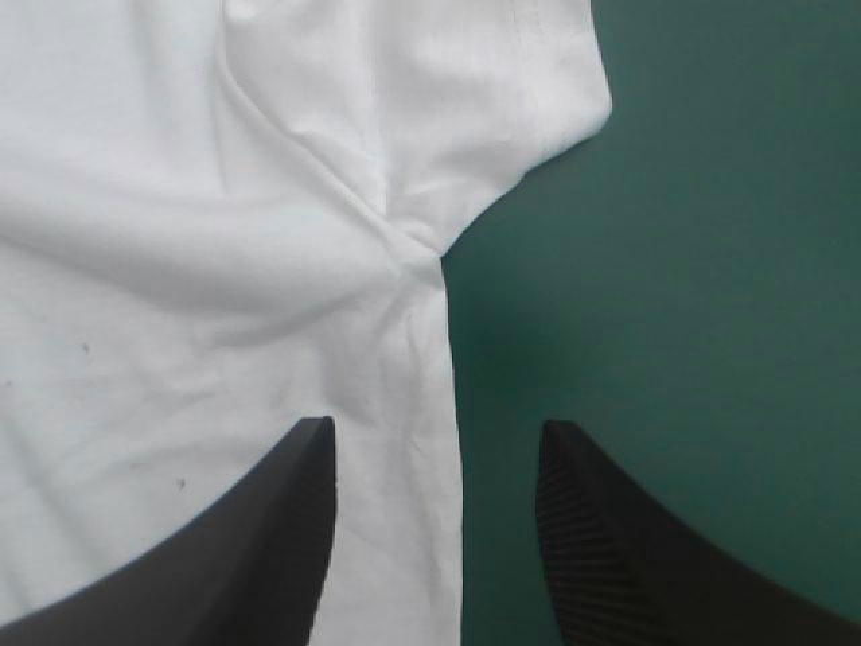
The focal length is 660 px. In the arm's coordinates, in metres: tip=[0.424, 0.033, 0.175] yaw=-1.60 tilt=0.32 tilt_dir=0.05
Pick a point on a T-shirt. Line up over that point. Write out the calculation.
T-shirt: pixel (240, 181)
Where the gripper would land: (440, 381)
Error right in the picture ≈ -0.064 m
Error up in the picture ≈ 0.062 m
Picture right, in the arm's axes = (cos(yaw), sin(yaw)) = (cos(-1.60), sin(-1.60)) = (-0.029, -1.000)
Picture up, in the arm's axes = (-sin(yaw), cos(yaw)) = (1.000, -0.029)
Move = error right · picture right + error up · picture up = -0.064 · (-0.029, -1.000) + 0.062 · (1.000, -0.029) = (0.064, 0.062) m
Target = tip + move = (0.424, 0.033) + (0.064, 0.062) = (0.488, 0.095) m
Distance to move = √(0.064² + 0.062²) = 0.089 m
Lined up to begin with (within 0.02 m)? 0.089 ≥ 0.02, so no
